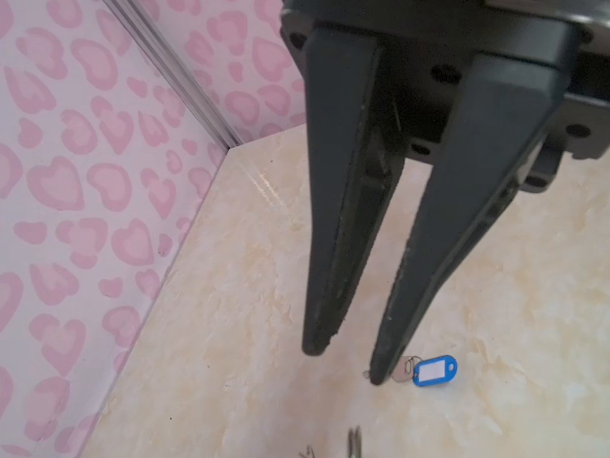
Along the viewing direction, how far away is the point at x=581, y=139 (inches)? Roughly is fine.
It's 4 in away.

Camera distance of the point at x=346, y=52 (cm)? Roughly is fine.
About 10 cm.

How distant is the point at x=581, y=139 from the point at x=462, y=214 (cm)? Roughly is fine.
I get 5 cm.

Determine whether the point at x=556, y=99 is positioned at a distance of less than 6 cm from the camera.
nope

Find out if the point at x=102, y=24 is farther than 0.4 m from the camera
yep

